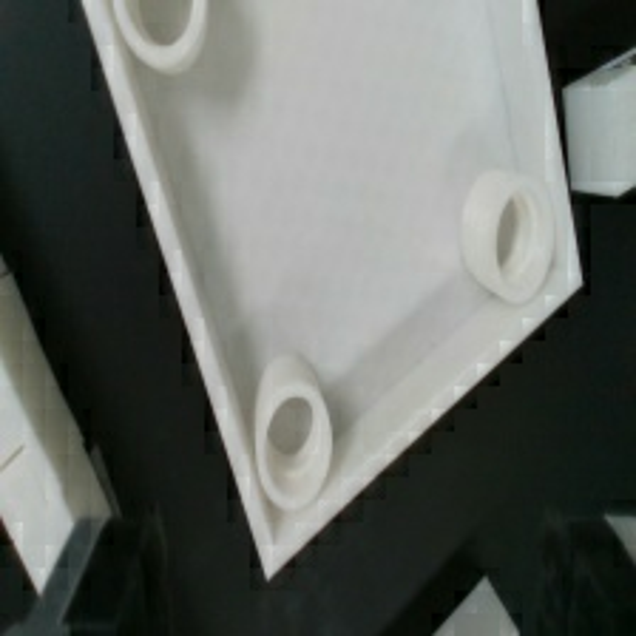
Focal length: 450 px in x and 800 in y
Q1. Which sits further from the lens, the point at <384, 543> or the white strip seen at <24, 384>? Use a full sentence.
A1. Given the white strip seen at <24, 384> and the point at <384, 543>, the farther one from the lens is the point at <384, 543>.

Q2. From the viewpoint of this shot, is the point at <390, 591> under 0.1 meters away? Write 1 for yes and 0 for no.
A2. 0

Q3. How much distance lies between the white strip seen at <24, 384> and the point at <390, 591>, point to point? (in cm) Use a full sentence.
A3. The estimated distance from the point at <390, 591> to the white strip seen at <24, 384> is 18.2 centimeters.

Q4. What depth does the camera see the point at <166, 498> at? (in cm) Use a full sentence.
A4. From where the picture was taken, the point at <166, 498> is about 21.3 centimeters away.

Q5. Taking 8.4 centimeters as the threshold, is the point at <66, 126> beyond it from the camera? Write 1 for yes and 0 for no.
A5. 1

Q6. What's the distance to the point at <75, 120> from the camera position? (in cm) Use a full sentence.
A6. The camera is separated from the point at <75, 120> by 18.6 centimeters.

